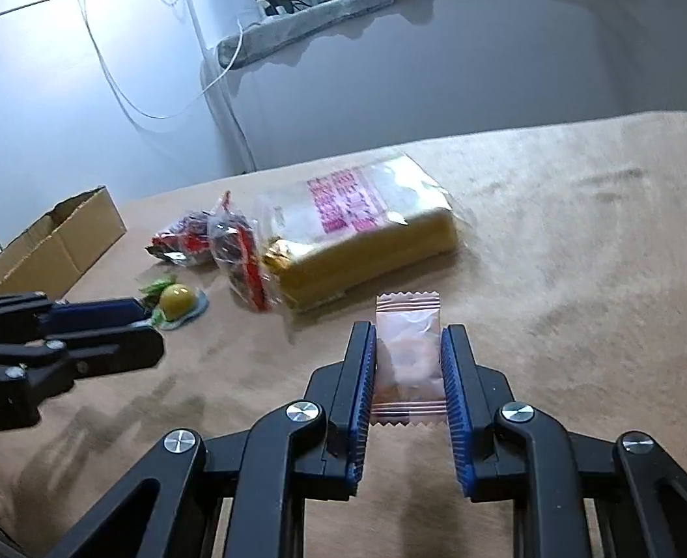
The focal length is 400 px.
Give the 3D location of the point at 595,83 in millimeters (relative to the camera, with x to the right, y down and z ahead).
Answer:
(483, -375, 600)

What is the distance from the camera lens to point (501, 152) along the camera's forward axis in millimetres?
314

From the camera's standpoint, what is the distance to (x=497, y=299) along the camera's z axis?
184 mm

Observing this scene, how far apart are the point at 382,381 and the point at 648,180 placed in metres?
0.24

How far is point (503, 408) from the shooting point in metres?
0.08

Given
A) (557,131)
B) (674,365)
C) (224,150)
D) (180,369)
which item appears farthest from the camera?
(224,150)

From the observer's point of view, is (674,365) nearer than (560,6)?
Yes

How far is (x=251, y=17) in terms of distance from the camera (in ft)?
3.07

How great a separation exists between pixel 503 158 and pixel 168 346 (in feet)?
0.96

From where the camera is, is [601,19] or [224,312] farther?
[601,19]

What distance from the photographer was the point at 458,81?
2.257ft

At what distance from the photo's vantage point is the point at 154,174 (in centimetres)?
70.3

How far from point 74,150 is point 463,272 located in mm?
635

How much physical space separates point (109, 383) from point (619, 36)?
2.964 ft

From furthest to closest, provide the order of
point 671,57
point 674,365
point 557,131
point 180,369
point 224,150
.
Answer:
point 224,150
point 671,57
point 557,131
point 180,369
point 674,365

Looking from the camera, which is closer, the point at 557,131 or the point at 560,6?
the point at 557,131

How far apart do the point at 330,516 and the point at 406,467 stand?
0.03 meters

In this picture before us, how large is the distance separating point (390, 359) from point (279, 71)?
0.82 metres

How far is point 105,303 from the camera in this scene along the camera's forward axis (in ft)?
0.60

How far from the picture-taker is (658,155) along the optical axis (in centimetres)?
23.2

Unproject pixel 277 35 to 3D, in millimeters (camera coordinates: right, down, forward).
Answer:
(-156, -504, 729)

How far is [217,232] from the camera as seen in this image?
0.25 m

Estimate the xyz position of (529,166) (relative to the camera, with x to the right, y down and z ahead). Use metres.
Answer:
(0.145, -0.087, 0.282)
